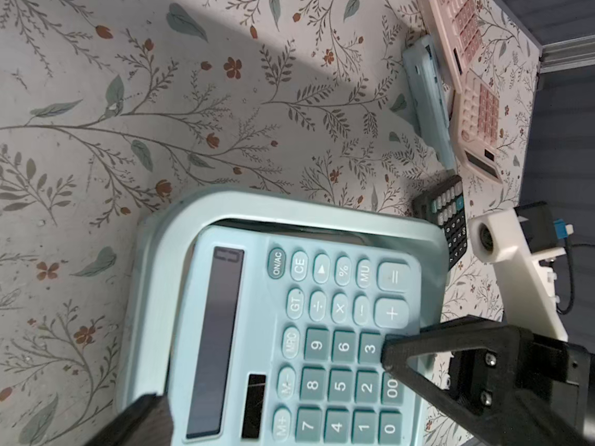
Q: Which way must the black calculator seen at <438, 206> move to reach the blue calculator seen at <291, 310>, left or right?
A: left
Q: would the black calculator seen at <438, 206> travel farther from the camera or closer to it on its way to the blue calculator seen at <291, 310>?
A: closer
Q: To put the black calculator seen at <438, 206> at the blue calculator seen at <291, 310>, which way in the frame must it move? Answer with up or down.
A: down
